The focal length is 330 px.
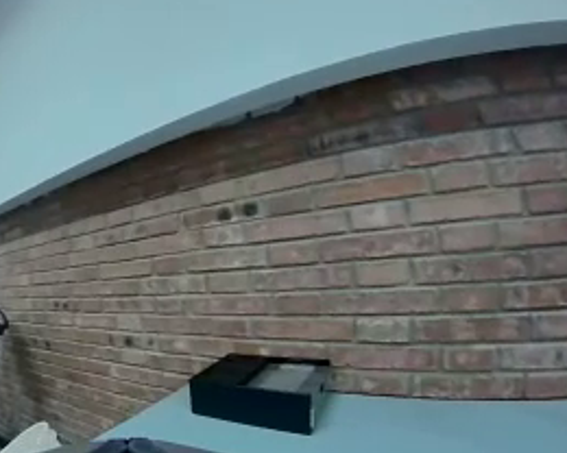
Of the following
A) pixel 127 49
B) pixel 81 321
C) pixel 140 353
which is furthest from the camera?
pixel 81 321

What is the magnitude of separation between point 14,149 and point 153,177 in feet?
2.151

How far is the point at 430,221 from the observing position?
0.717 m

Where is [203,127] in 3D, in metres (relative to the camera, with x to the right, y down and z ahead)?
(-0.186, -0.255, 0.823)

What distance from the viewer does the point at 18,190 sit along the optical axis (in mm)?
960

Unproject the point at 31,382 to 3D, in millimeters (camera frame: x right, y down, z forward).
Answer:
(-1121, 735, 1100)

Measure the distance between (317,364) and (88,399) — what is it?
0.894 m

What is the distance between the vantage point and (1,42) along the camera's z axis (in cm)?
105.5

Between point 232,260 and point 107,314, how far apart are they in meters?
0.504

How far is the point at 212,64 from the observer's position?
0.728 metres

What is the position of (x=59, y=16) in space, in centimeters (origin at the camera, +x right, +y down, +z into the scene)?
(-70.1, -80.7, 91.6)

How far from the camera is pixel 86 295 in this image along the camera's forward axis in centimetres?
99.7

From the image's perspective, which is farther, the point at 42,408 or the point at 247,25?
the point at 42,408

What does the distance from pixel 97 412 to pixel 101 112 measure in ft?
3.528

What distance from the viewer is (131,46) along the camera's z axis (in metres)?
0.804

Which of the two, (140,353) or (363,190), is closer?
(363,190)

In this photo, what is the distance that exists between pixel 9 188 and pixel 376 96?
4.140 ft

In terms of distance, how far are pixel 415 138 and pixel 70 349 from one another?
50.64 inches

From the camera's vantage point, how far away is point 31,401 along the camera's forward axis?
1.100m

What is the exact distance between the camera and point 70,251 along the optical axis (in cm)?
103.0

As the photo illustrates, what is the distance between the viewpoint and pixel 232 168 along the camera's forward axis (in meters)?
0.853

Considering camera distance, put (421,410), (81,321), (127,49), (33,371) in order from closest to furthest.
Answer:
(421,410) → (127,49) → (81,321) → (33,371)

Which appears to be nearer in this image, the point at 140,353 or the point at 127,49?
the point at 127,49
